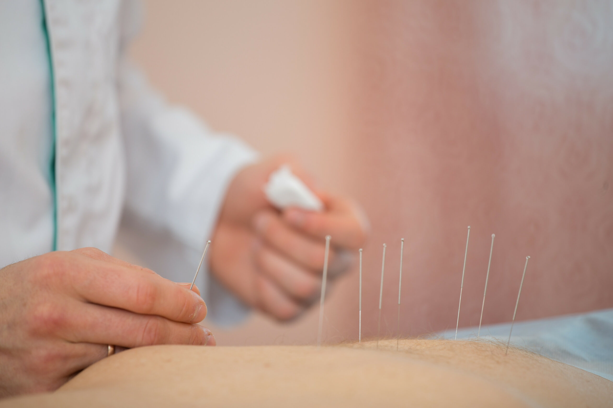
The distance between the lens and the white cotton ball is 33 centimeters.
